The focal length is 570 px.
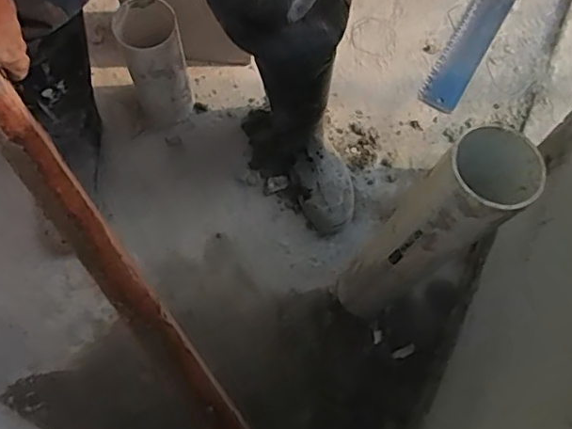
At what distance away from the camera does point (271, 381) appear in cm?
94.7

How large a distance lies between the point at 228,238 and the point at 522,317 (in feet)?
1.532

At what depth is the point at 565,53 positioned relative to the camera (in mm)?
1145

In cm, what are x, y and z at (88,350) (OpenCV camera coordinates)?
(-29.4, 19.7, 88.0)

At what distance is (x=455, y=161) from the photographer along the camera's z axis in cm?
46.8

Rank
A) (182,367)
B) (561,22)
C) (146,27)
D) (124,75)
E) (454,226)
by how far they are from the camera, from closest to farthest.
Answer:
(454,226) → (182,367) → (146,27) → (124,75) → (561,22)

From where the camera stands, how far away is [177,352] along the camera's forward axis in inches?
25.32

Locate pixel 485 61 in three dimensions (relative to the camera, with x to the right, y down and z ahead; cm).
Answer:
(40.6, -31.2, 113.5)

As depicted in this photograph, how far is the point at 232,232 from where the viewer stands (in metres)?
0.965

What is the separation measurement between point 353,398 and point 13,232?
59.3 cm

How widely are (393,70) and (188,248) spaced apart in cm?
52.8

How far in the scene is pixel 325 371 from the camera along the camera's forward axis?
918mm

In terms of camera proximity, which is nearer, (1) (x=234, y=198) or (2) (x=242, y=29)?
(2) (x=242, y=29)

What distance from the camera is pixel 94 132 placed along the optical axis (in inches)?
35.77

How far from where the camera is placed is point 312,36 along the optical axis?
64.5 centimetres

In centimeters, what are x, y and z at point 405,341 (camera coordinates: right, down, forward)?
(18.3, 19.0, 92.5)

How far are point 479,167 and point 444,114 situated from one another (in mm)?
632

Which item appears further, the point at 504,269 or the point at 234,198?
the point at 234,198

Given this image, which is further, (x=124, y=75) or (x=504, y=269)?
(x=124, y=75)

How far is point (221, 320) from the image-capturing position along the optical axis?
3.144 feet

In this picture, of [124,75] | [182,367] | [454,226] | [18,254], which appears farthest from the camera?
[124,75]

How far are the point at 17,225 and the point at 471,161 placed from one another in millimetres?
748

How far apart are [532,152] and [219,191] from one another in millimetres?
594
